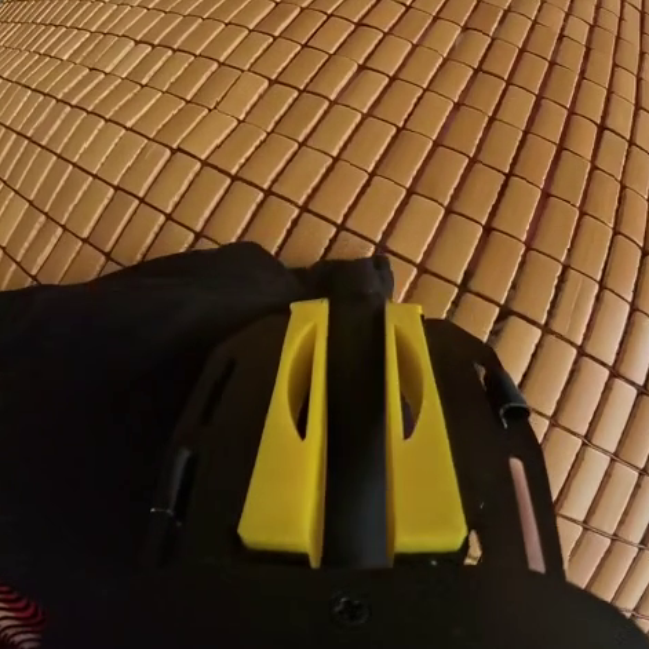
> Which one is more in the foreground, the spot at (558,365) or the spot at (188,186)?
Of the spot at (558,365) and the spot at (188,186), nearest the camera position is the spot at (558,365).
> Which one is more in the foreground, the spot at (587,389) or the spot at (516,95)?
Of the spot at (587,389) and the spot at (516,95), nearest the camera position is the spot at (587,389).
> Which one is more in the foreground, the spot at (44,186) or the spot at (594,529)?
Of the spot at (44,186) and the spot at (594,529), nearest the camera position is the spot at (594,529).
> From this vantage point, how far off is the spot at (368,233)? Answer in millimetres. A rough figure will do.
From the viewpoint of this photo, the spot at (368,233) is 207 mm away.
